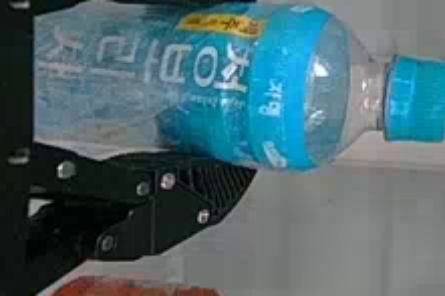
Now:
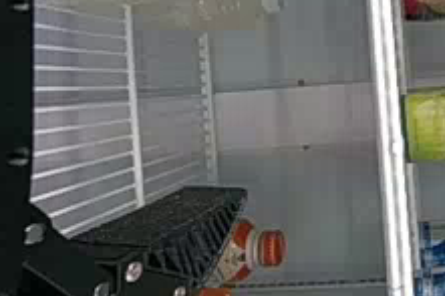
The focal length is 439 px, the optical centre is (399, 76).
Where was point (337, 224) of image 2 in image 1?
[362, 287]
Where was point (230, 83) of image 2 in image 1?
hidden
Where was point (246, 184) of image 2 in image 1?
hidden
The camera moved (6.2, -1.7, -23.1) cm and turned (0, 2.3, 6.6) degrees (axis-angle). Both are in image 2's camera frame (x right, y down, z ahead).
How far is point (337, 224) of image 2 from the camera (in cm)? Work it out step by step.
In image 1: (362, 287)
Lens distortion: small
Without the rotation = (362, 287) rotated by (0, -2.3, -6.6) degrees = (369, 292)
Shift in y = 292 - 224 = 68 px
Pixels from centre = 292 - 76 = 216 px
Depth = (focal length * move down - pixels from centre * move ahead) / shift = (439 * (-1.7) - 216 * (-23.1)) / 68 = (-746.3 - (-4989.6)) / 68 = 4243.3 / 68 = 62.4 cm
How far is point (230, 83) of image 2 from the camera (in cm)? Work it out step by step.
In image 1: hidden, so can't triangulate
Depth ~ 63.5 cm
